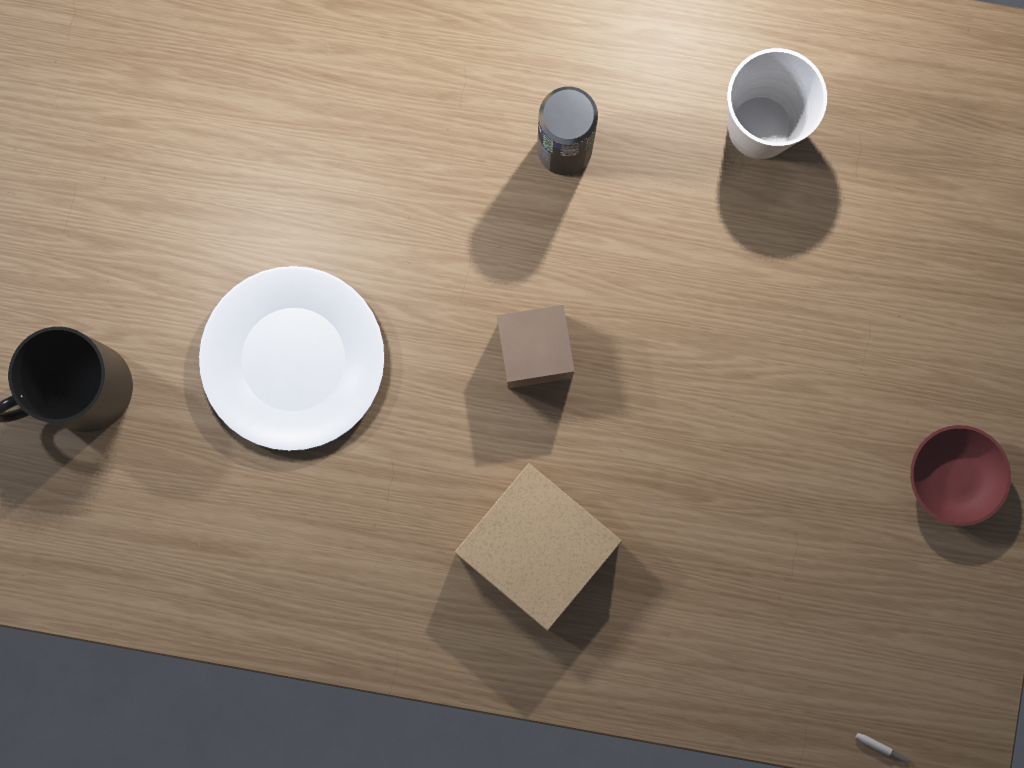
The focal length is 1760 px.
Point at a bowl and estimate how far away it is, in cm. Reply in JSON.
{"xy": [960, 475], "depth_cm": 166.1}
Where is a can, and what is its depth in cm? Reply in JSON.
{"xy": [566, 130], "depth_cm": 156.3}
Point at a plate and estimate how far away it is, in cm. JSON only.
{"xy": [291, 358], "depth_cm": 167.5}
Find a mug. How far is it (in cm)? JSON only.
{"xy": [67, 381], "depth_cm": 167.4}
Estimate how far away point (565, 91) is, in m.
1.567
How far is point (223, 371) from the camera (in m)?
1.667
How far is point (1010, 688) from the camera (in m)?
1.644
